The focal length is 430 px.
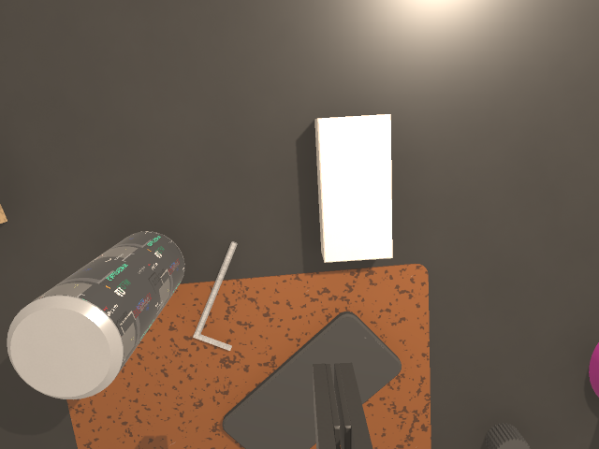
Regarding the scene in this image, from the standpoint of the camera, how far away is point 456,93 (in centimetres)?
30.8

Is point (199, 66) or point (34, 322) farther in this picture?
point (199, 66)

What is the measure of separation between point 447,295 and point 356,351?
0.09m

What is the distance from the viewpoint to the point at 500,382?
1.182ft

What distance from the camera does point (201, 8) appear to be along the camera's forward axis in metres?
0.29

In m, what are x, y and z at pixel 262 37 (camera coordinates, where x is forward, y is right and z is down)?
(0.297, -0.025, -0.128)

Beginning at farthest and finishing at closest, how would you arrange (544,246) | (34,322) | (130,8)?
(544,246), (130,8), (34,322)

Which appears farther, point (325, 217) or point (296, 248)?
point (296, 248)

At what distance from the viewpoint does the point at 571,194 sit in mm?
327

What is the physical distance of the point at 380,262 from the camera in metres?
0.34

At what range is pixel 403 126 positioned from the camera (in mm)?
313

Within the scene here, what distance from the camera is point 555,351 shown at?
356 millimetres

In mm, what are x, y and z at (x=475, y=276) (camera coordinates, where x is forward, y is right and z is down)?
(339, 139, 41)

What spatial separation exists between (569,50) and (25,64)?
0.38m

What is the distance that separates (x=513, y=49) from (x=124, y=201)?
299mm

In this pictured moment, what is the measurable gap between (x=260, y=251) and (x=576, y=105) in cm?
25.4

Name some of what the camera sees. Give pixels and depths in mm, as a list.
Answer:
- box (355, 187): 292 mm
- phone (291, 385): 345 mm
- can (94, 317): 195 mm
- hex key (211, 300): 332 mm

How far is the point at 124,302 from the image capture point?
0.22m
